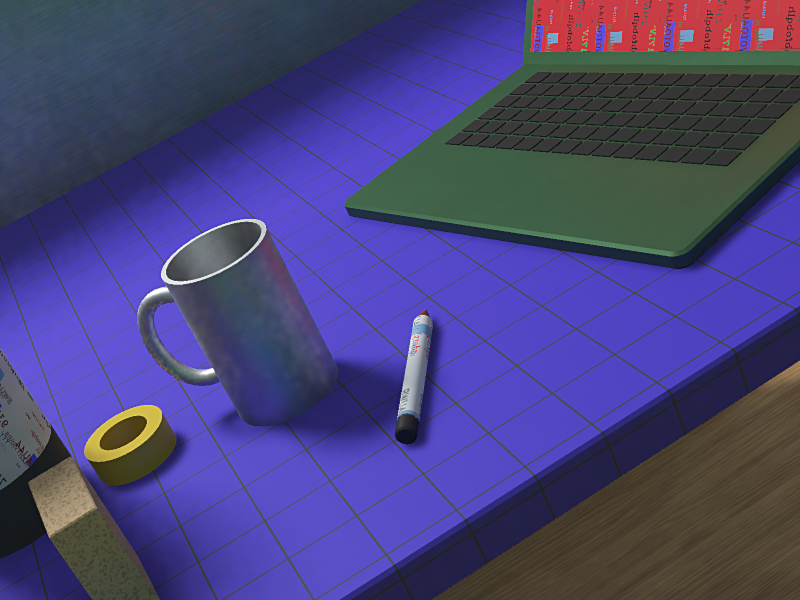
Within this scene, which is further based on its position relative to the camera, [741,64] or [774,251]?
[741,64]

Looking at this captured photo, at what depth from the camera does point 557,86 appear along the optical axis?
975 mm

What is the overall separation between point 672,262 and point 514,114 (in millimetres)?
286

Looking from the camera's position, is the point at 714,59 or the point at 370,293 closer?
the point at 370,293

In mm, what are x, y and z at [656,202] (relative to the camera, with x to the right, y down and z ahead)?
(155, -59, 763)

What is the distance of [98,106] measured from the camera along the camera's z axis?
1266mm

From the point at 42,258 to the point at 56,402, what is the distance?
29.6 centimetres

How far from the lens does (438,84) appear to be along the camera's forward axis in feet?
3.68

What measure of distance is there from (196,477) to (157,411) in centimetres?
6.4

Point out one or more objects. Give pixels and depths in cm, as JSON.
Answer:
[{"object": "laptop", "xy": [614, 132], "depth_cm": 86.6}, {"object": "marker", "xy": [414, 380], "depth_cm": 70.2}]

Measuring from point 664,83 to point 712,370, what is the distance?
13.15 inches

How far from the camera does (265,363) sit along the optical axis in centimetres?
72.2

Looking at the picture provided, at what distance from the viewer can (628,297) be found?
0.71 m

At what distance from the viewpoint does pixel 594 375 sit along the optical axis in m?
0.66

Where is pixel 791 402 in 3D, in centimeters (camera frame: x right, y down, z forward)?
(51.8, 13.6, 166.9)

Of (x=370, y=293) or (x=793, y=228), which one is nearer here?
(x=793, y=228)

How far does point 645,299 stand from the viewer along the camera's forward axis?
701mm

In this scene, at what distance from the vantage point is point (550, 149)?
884 mm
